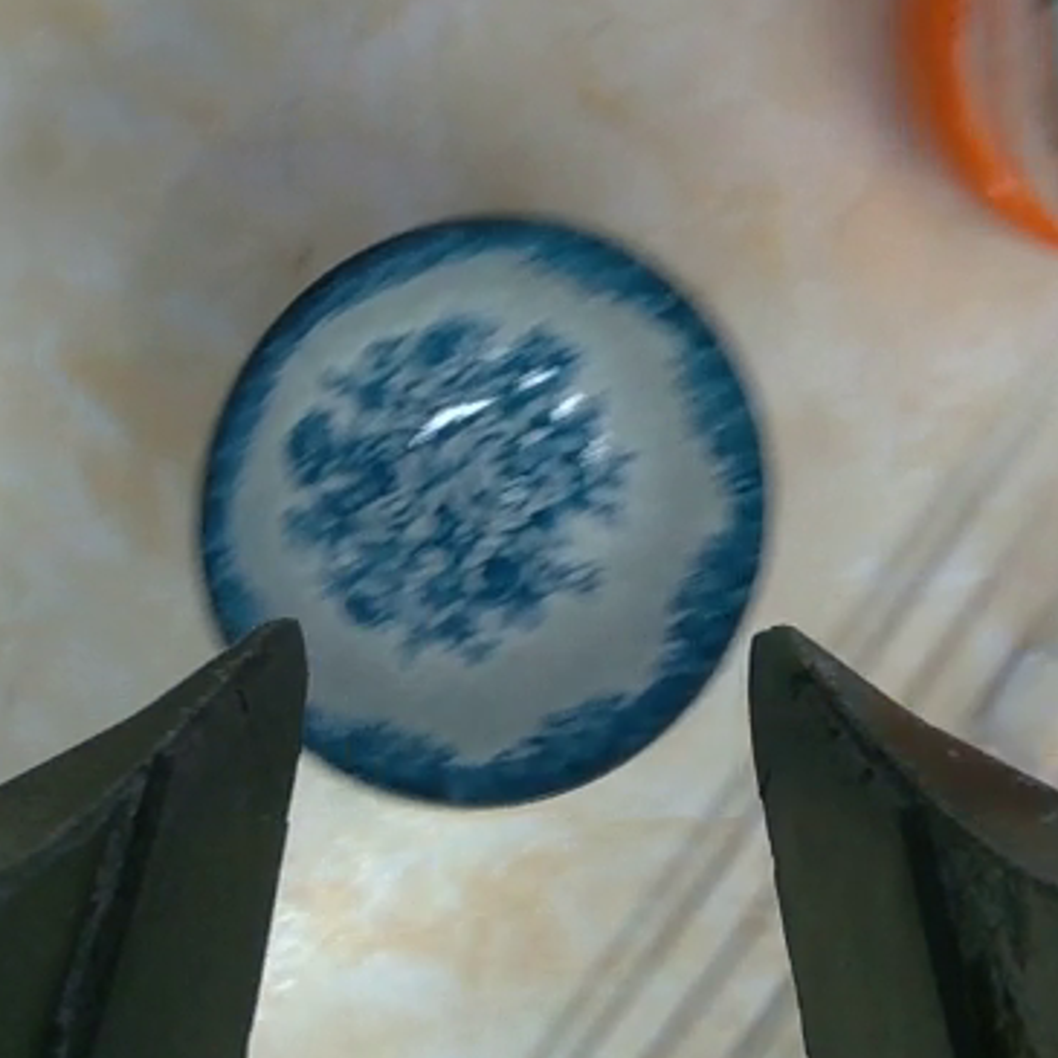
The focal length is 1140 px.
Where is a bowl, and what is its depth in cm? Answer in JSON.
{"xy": [485, 468], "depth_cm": 27.0}
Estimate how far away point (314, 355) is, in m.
0.234
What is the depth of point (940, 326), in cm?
31.8
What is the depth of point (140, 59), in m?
0.240
